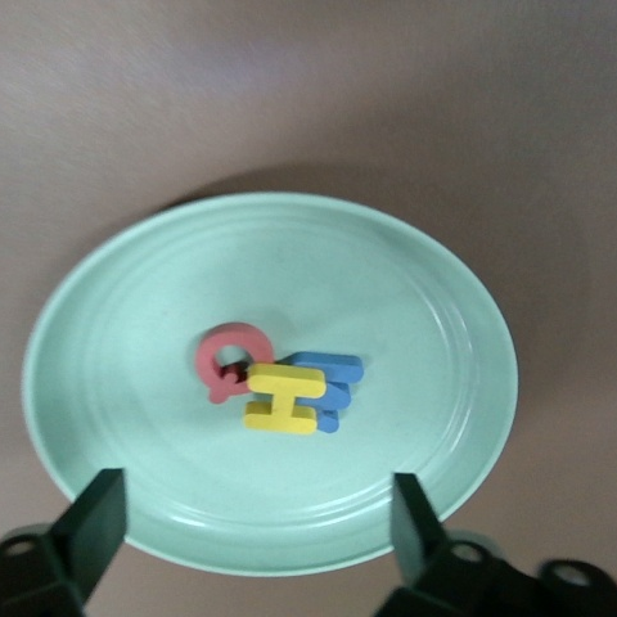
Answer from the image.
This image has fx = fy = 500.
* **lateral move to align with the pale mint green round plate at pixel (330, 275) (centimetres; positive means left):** -2.6
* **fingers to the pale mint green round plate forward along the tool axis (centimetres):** 3.8
